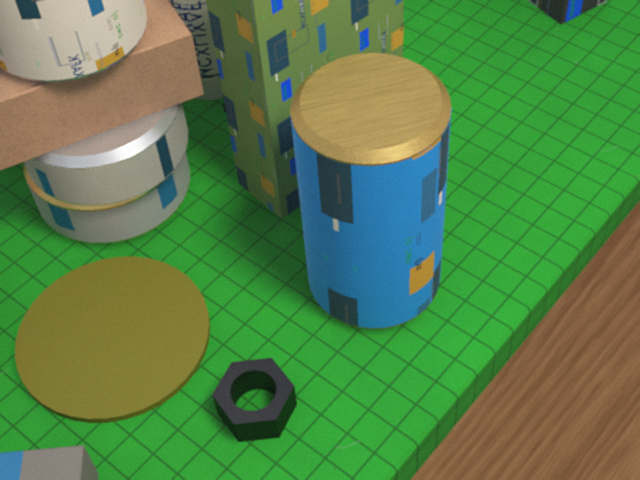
> Would you say the point at column 211, row 66 lies more than 110 cm from where the camera is? Write 1 for yes and 0 for no.
0
> closer one? the can at pixel column 372, row 186 / the coaster at pixel column 112, row 339
the can
> From the point at column 211, row 66, how far is the can at pixel column 372, row 186? Give it in centimeters.
21.0 cm
> What depth does the camera see the nut at pixel column 246, row 382 at? Give it in centimeters.
44.2 cm
> Report the point-to-point distance between the coaster at pixel column 112, row 339 and the nut at pixel column 246, row 382. Give it in centimeters.
7.3 cm
> Distance, the point at column 70, row 399 to the point at column 140, row 301? Give it in centimeters.
6.1 cm
> At what distance from the camera does the point at column 414, row 71 appear? Give it in centimeters.
40.1 cm
